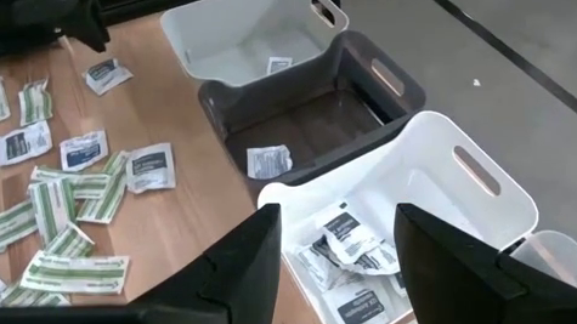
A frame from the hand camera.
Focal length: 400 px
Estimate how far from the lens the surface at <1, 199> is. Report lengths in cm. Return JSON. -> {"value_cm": 41.2}
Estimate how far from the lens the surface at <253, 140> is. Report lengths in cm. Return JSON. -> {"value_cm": 44.6}
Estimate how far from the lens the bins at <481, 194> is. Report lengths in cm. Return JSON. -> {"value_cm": 34.6}
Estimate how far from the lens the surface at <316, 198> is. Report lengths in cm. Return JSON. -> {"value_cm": 36.8}
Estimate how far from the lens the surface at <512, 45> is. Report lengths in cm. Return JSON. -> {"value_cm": 184.6}
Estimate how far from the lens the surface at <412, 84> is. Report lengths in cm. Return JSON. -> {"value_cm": 38.7}
